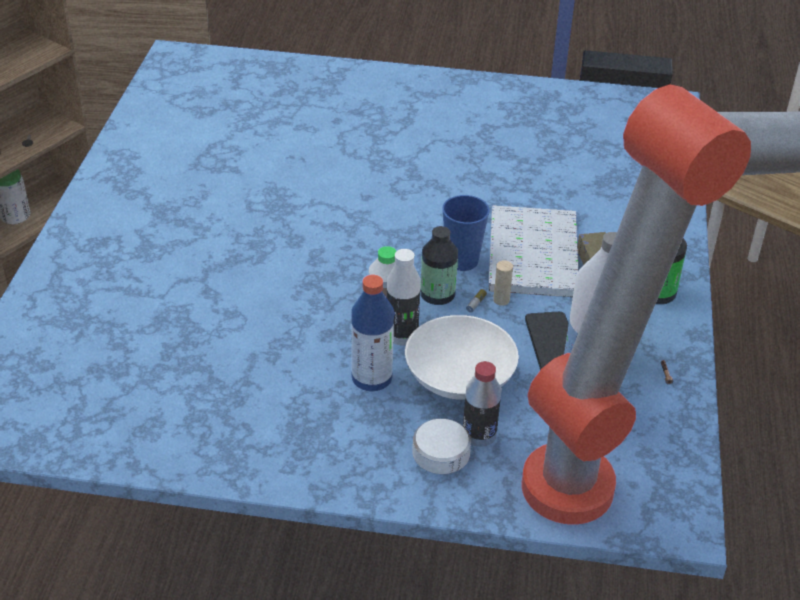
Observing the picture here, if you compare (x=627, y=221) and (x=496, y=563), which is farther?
(x=496, y=563)

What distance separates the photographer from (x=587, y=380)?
161.0 cm

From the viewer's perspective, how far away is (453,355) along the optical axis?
199.0 cm

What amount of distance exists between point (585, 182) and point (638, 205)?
2.915ft

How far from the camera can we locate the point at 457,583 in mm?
2669

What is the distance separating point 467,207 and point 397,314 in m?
0.279

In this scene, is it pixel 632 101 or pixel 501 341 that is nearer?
pixel 501 341

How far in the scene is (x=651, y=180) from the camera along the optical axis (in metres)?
1.459

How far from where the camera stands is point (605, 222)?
2.269 metres

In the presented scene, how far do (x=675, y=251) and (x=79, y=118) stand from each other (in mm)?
2036

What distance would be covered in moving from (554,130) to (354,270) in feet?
1.944

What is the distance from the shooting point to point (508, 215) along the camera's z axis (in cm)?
225.1

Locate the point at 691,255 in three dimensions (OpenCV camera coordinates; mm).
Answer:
(516, -79, 2203)

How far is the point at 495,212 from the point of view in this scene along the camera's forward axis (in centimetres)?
225.7

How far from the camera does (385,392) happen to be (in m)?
1.932

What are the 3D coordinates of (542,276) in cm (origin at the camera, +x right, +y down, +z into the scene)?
(24.3, -4.0, 212.4)

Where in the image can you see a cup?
(466,227)

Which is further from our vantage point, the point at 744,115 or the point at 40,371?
the point at 40,371
